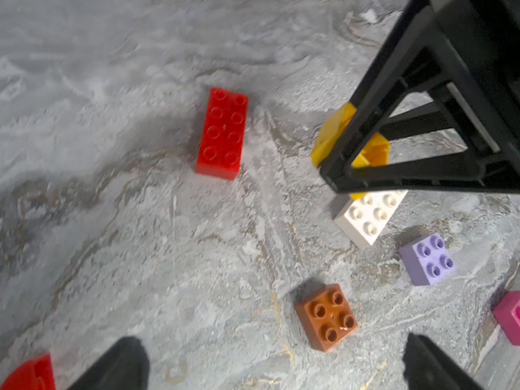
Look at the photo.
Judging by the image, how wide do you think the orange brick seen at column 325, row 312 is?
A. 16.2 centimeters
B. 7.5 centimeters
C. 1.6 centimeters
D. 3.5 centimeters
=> D
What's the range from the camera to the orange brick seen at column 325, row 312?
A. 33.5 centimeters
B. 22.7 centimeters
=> B
